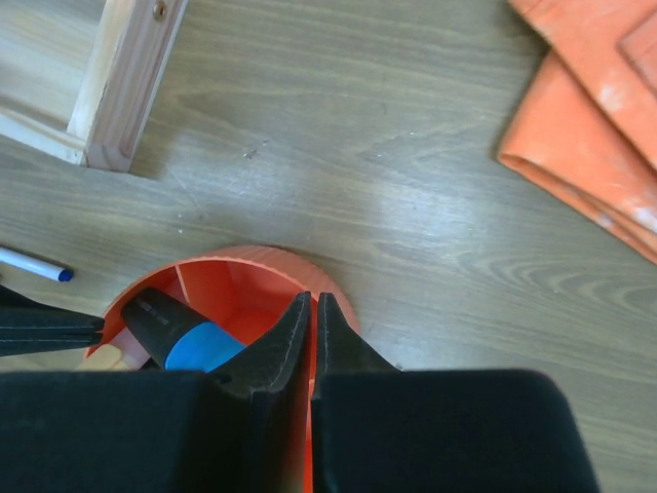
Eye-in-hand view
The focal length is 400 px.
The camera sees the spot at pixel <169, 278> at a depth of 21.3 centimetres.
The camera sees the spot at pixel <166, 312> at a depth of 18.6 centimetres.
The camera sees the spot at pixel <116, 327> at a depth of 21.4 centimetres.
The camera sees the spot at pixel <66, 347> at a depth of 15.4 centimetres.
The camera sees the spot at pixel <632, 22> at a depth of 22.9 centimetres.
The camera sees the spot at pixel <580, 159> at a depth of 24.5 centimetres.
